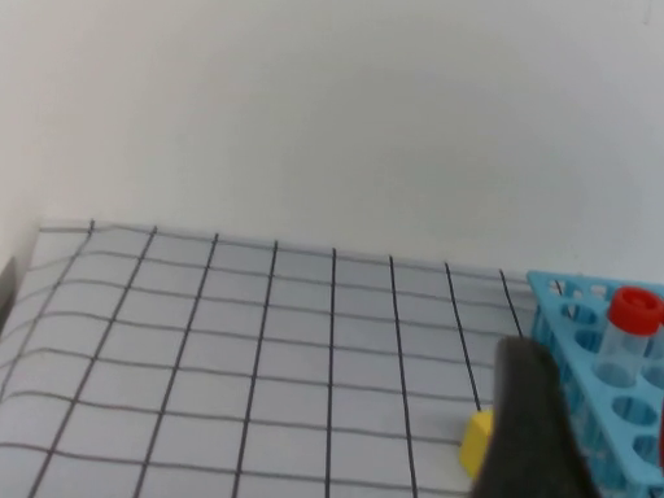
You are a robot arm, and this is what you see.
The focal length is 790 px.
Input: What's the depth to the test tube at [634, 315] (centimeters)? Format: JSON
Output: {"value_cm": 48.8}
